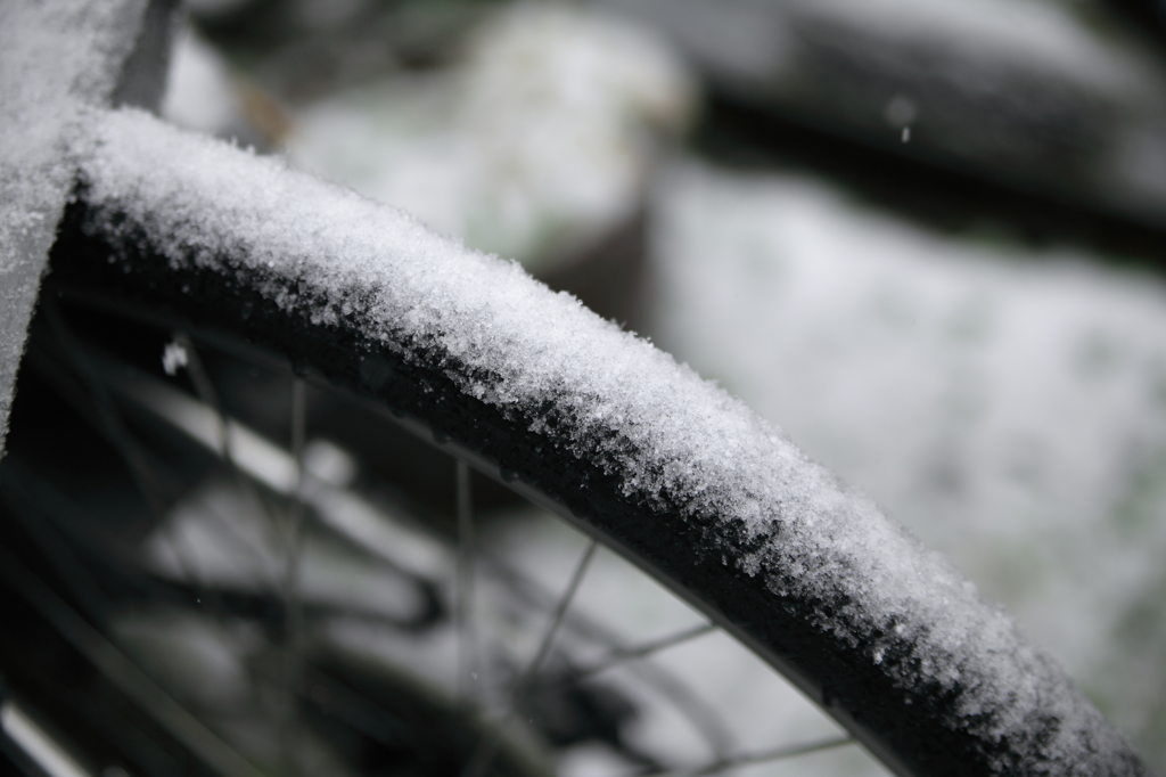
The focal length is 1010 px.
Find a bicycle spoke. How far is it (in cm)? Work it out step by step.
Position in the image: (293, 573)
Opposite edges: (289, 773), (296, 377)
Size in pixels = √((296 - 289)² + (773 - 377)²) = 396 px
Real size ≈ 14.0 cm
Distance from the camera = focal length × real size / size in pixels = 1010 × 14.0 / 396 = 35.7 cm
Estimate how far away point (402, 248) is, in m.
0.228
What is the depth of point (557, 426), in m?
0.220
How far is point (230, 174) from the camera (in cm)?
23.9
